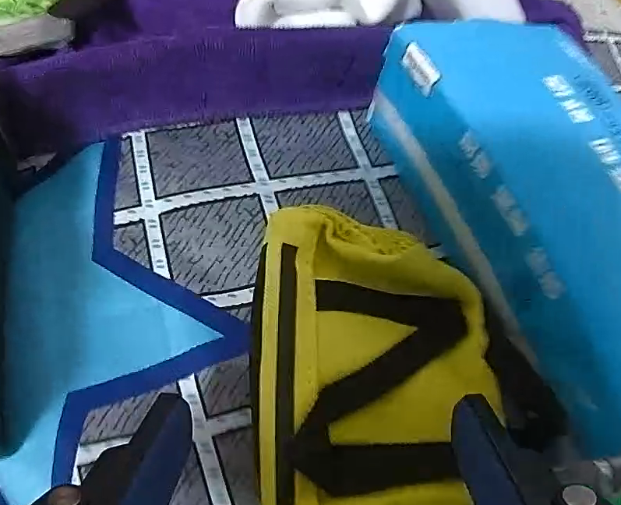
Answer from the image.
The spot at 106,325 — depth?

144 mm.

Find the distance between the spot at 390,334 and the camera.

137 mm.

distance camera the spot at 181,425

105 mm.

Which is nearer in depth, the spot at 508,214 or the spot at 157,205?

The spot at 508,214.

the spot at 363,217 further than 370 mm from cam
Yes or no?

No.

